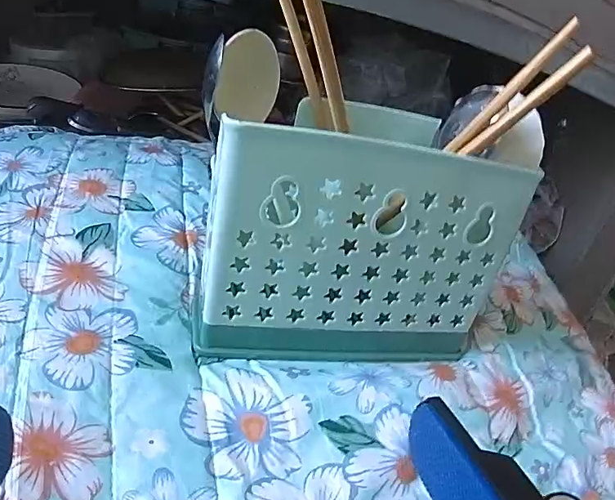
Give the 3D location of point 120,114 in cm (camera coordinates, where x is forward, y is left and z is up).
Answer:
(57.5, 22.6, 17.0)

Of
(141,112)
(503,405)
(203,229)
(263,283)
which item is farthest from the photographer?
(141,112)

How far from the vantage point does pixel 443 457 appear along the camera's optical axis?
0.10 meters

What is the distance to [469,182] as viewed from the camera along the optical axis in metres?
0.26

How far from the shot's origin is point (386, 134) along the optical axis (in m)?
0.30

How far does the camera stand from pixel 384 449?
25.1cm

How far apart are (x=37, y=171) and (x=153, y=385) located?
22.5 cm

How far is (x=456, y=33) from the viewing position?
44.4cm

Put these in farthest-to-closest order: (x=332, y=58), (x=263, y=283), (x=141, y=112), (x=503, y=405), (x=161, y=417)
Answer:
(x=141, y=112) > (x=503, y=405) > (x=263, y=283) > (x=161, y=417) > (x=332, y=58)

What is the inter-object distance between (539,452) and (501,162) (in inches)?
7.28

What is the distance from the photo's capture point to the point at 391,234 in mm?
266

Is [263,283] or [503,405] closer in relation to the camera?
[263,283]

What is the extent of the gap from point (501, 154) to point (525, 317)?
0.576 ft

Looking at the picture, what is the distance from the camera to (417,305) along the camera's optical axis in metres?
0.30

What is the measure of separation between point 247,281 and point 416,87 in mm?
500

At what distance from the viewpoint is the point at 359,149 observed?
23.4 cm

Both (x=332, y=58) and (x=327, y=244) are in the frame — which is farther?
(x=327, y=244)

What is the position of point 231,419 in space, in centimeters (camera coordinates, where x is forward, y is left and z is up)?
(24.9, 3.8, -8.8)

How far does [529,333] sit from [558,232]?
1.475 ft

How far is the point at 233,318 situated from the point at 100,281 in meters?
0.09

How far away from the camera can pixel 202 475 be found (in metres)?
0.22

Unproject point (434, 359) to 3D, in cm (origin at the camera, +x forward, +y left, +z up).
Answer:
(31.8, -8.5, -7.0)

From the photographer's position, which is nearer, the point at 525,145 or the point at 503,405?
the point at 525,145
